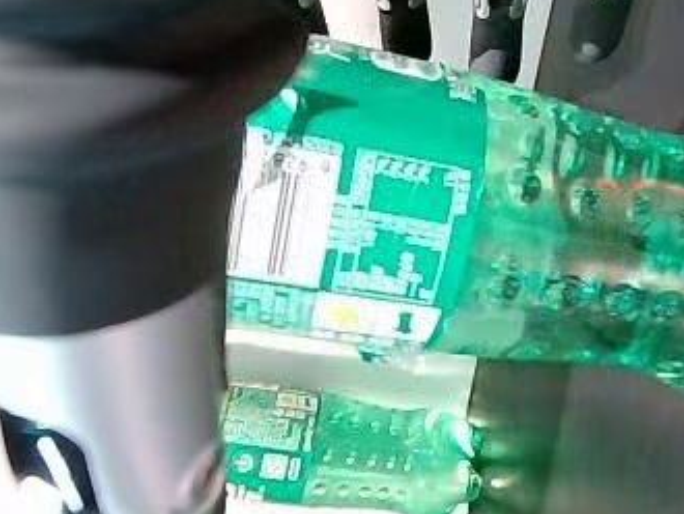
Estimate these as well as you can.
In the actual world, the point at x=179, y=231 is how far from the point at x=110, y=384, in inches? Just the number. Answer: 0.7
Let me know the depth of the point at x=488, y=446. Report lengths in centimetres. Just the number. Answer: 38.1
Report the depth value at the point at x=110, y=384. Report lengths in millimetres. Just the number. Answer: 68
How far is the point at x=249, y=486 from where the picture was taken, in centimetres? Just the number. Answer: 36.1
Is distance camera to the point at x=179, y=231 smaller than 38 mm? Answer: No.
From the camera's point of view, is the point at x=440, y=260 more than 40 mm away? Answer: Yes.
